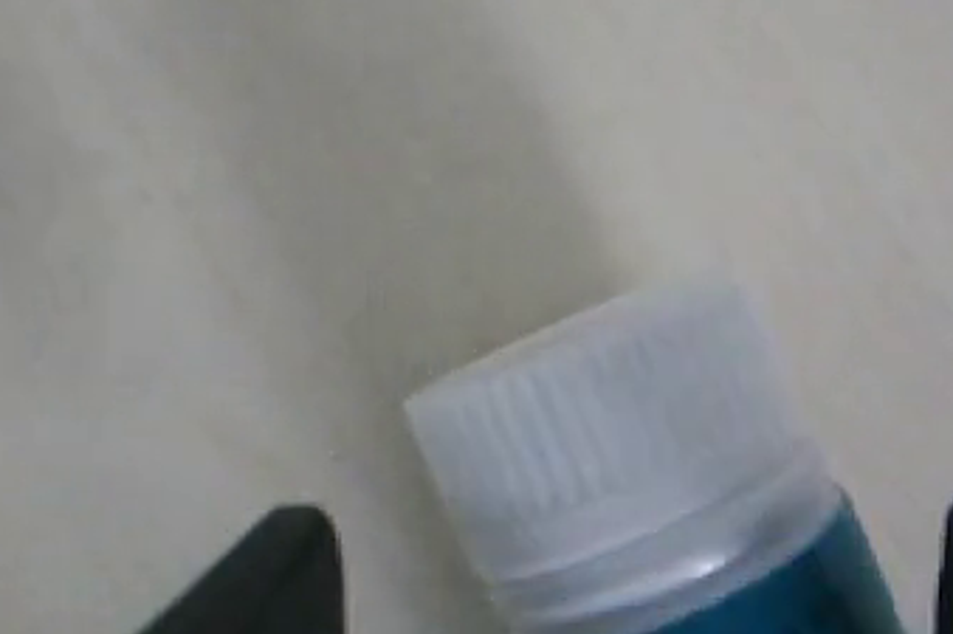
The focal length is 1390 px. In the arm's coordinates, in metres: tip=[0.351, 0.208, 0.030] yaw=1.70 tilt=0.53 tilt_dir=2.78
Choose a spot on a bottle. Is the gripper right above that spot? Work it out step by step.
Bottle: pixel (666, 545)
Where the gripper would land: (637, 591)
Gap right in the image ~ 0.002 m
Gap up in the image ~ 0.004 m
Image right, in the arm's axes = (cos(yaw), sin(yaw)) = (cos(1.70), sin(1.70)) = (-0.129, 0.992)
Image up, in the arm's axes = (-sin(yaw), cos(yaw)) = (-0.992, -0.129)
Move = gap right * image right + gap up * image up = 0.002 * (-0.129, 0.992) + 0.004 * (-0.992, -0.129) = (-0.004, 0.001) m
Goal = tip + move = (0.351, 0.208) + (-0.004, 0.001) = (0.347, 0.209) m
Distance to move = sqrt((-0.004)**2 + 0.001**2) = 0.004 m
Lined up (within 0.02 m)? 0.004 < 0.02, so yes
